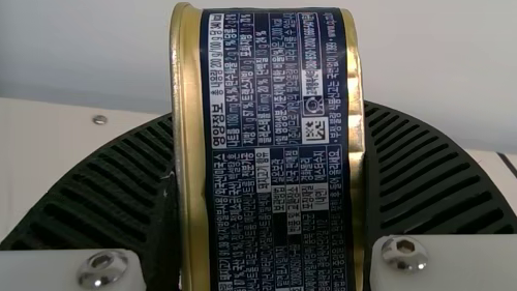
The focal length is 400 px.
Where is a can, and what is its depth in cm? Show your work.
Location: (281, 172)
Edges: (178, 174), (362, 163)
Span in the image = sqrt((362 - 178)^2 + (174 - 163)^2) = 184 px
Real span ≈ 4.5 cm
Distance from the camera = focal length * real span / span in the image = 400 * 4.5 / 184 = 9.8 cm
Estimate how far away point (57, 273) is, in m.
0.06
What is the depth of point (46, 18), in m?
0.41
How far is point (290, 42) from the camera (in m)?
0.10
